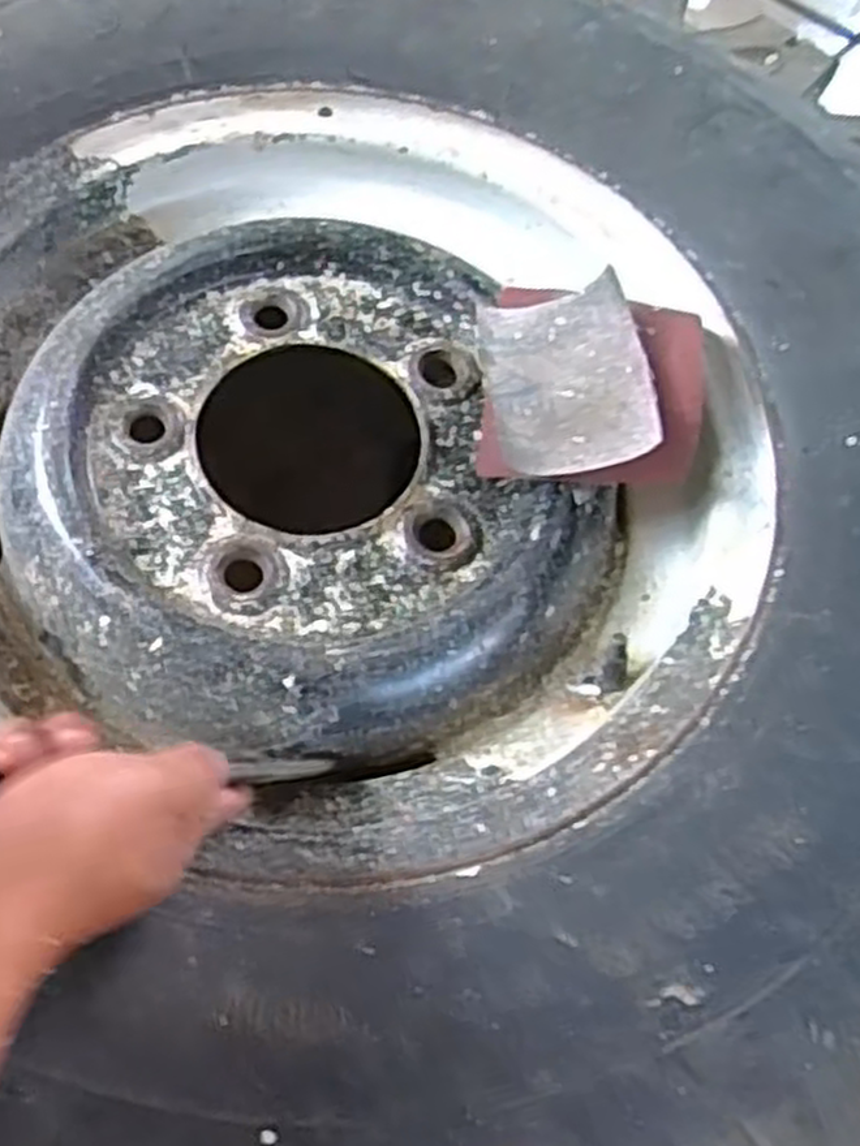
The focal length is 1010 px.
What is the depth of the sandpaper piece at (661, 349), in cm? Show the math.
Endpoints: (484, 407), (705, 405)
Physical size ≈ 10.7 cm
Size in pixels = √((705 − 484)² + (407 − 405)²) = 221 px
Distance = focal length × physical size ÷ size in pixels = 1010 × 10.7 ÷ 221 = 48.9 cm
